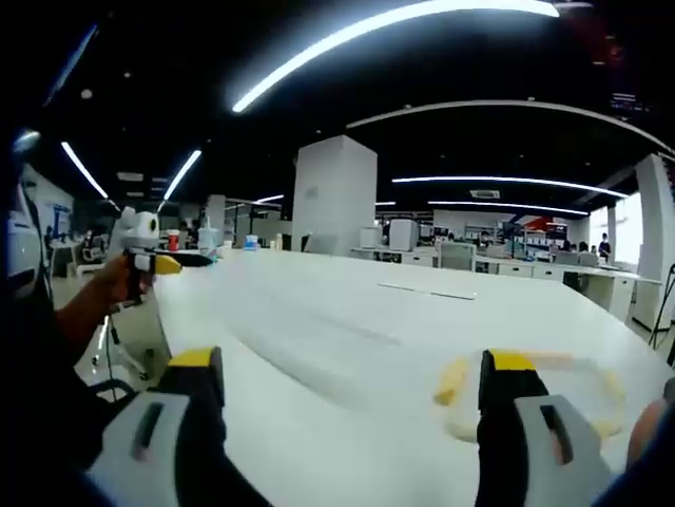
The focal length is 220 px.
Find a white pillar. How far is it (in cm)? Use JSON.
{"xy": [335, 169], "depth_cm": 336.6}
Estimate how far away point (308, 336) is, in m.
0.30
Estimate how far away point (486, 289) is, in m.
0.62
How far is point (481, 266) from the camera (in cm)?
262.0
